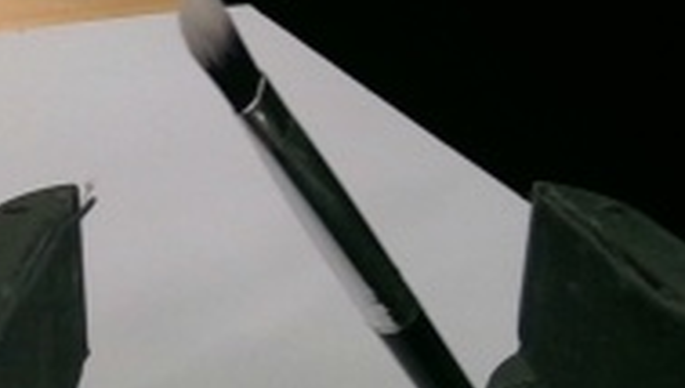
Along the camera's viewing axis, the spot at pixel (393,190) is 45.1 cm out.
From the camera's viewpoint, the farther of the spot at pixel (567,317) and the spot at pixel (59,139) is the spot at pixel (59,139).
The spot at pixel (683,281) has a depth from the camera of 8.4 cm.
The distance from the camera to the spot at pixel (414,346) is 11.3 cm.
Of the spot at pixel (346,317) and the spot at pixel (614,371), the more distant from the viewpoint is the spot at pixel (346,317).
